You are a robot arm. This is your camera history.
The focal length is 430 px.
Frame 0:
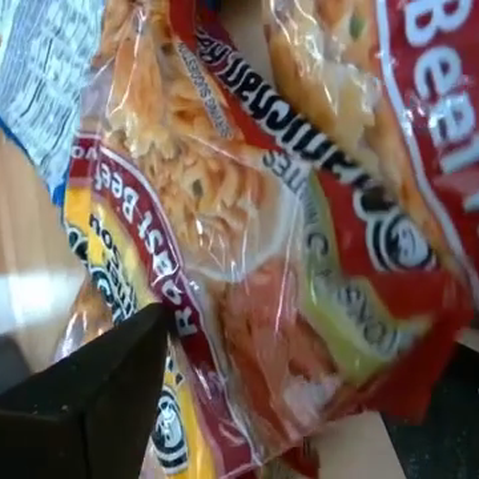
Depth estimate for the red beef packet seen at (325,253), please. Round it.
3 inches.
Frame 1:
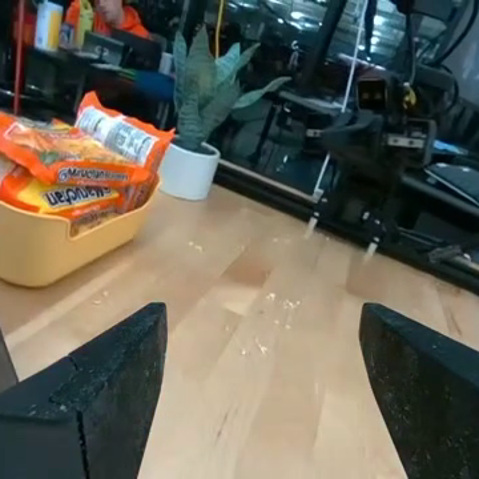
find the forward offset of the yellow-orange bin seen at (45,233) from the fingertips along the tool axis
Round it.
9 inches.
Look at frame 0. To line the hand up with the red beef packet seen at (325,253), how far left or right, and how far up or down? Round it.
0 inches right, 1 inch up.
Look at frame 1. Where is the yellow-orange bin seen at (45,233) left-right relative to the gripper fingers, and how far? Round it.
6 inches left.
